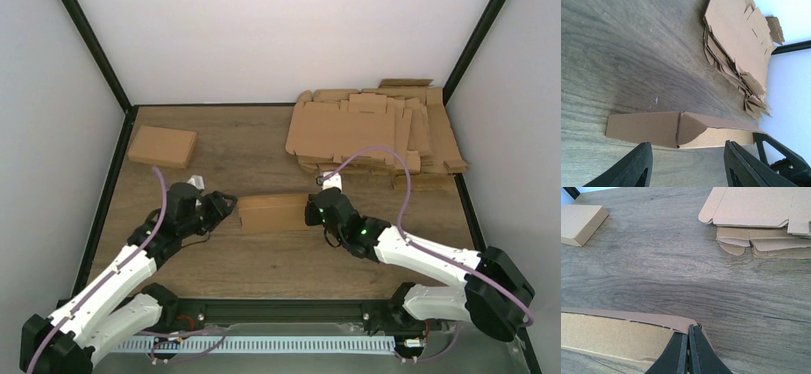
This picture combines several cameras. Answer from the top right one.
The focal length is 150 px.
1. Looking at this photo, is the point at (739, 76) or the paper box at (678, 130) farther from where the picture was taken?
point at (739, 76)
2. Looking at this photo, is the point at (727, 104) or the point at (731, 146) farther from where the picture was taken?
point at (727, 104)
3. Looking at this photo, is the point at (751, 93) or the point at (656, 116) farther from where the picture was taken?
point at (751, 93)
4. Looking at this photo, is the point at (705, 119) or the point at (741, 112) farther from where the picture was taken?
point at (741, 112)
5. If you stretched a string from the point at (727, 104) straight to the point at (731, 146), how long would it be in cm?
41.5
